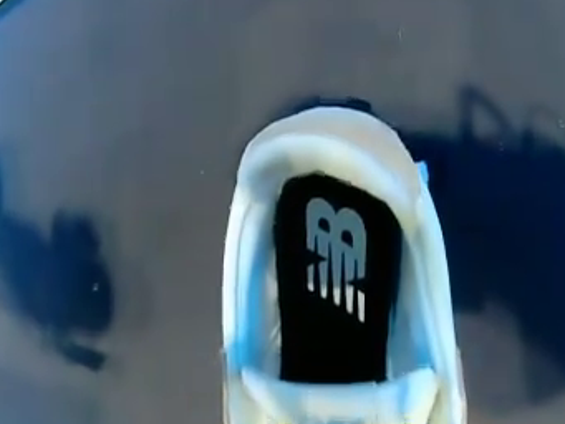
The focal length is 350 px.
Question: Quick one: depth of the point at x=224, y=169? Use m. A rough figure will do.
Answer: Approximately 0.22 metres.

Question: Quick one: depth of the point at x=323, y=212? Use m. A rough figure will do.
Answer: Approximately 0.16 metres.

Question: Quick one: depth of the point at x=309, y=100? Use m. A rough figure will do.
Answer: Approximately 0.21 metres.

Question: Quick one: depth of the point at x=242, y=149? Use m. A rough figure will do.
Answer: Approximately 0.22 metres.

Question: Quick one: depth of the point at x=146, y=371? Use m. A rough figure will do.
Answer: Approximately 0.24 metres.

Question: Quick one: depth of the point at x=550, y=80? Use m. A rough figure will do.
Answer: Approximately 0.17 metres.

